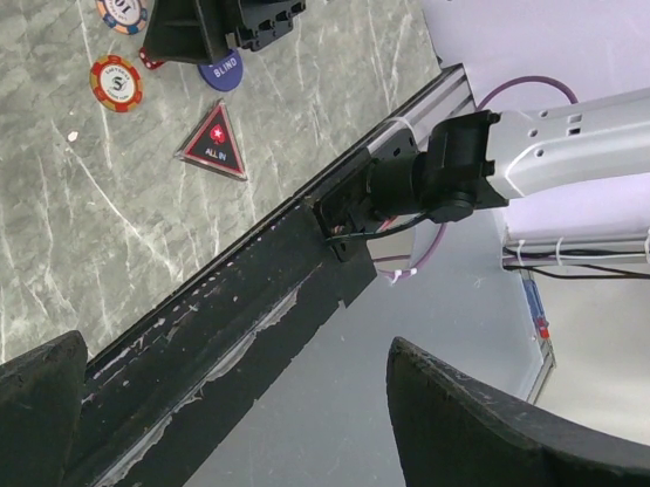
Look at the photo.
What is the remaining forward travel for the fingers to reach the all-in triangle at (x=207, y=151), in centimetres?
26.2

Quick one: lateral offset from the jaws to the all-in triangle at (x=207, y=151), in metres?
left by 0.036

